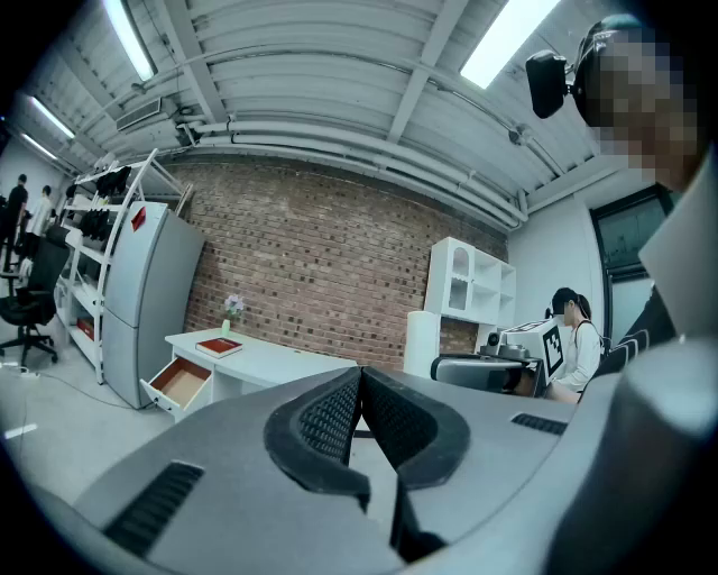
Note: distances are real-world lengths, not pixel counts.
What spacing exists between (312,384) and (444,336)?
1.885 m

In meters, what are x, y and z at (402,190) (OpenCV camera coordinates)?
(0.478, -1.102, 1.776)

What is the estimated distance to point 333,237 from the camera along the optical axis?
1.557 m

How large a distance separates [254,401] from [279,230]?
167.3cm

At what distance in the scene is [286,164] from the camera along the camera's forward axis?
1.555m

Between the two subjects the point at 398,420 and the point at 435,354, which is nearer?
the point at 398,420

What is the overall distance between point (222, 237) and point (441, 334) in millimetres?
2405

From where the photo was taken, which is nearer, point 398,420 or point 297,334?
point 398,420

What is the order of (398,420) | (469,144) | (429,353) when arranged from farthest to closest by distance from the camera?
(469,144), (429,353), (398,420)

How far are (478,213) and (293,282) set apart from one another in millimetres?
2421

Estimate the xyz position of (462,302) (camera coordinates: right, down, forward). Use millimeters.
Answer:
(918, 148, 1393)

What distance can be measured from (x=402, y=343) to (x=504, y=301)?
1350 millimetres

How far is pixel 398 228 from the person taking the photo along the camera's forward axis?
170.1 cm

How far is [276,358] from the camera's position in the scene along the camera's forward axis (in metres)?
1.046

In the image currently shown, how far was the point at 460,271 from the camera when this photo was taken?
1.466 m

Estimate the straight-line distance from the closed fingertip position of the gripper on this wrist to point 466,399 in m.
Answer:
0.063

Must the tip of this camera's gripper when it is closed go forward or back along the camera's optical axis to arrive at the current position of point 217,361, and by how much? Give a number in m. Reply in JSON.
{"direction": "forward", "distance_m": 0.602}

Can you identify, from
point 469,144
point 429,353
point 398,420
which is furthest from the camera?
point 469,144

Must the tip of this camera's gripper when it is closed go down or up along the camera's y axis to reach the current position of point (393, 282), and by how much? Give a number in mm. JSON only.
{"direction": "up", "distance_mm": 90}

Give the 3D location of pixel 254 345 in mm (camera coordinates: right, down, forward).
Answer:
(-820, 457, 1151)

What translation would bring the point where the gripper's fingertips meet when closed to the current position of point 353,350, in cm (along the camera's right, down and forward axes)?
(-6.7, 53.0, 136.5)

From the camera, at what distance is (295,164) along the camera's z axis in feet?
5.163

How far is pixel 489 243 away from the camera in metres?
1.974

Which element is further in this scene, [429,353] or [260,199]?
[260,199]

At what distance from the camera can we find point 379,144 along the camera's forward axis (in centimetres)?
126.1

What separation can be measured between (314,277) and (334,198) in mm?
843

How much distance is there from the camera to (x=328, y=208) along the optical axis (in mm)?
1580
